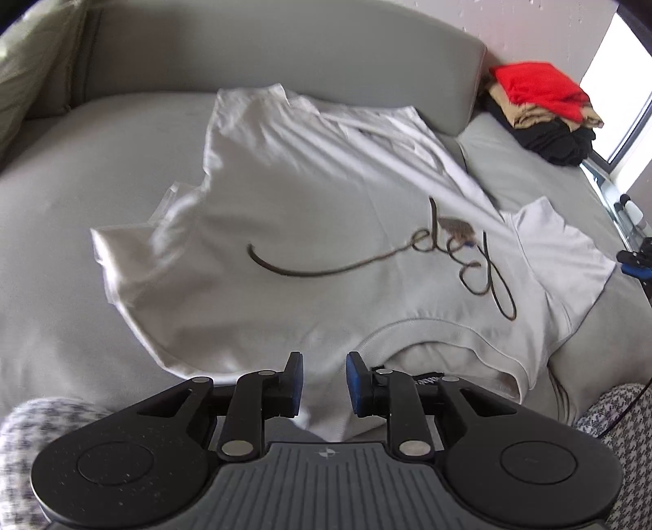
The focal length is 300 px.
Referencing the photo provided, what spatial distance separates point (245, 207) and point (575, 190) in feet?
1.665

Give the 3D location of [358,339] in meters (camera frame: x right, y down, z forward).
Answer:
(0.020, 0.036, 0.206)

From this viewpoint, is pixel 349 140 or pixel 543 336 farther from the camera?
pixel 349 140

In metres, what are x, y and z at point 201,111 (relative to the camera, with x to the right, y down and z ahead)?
(-0.196, -0.271, 0.380)

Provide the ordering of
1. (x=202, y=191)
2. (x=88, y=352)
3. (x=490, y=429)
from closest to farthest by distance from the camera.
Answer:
(x=490, y=429)
(x=88, y=352)
(x=202, y=191)

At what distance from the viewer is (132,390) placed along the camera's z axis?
0.149 metres

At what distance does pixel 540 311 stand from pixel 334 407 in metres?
0.263

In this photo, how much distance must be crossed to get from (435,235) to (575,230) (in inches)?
9.25

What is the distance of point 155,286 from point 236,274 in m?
0.063

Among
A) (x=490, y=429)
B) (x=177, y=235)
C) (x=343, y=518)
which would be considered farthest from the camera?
(x=177, y=235)

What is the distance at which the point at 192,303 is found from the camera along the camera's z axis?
193 millimetres

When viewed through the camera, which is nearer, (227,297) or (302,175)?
(227,297)

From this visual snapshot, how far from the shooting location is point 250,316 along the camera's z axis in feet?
0.658

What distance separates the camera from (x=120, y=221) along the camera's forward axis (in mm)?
224

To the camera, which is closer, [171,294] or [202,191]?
[171,294]

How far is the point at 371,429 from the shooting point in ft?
0.543

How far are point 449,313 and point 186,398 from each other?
21.6 centimetres

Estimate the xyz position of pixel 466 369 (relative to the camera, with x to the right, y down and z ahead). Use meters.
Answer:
(0.103, 0.061, 0.206)

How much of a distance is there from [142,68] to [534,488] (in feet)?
2.434

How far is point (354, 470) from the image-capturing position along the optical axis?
54 millimetres

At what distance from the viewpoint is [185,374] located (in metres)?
0.160

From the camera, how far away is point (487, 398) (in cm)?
7.9

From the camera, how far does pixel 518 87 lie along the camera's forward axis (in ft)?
1.339
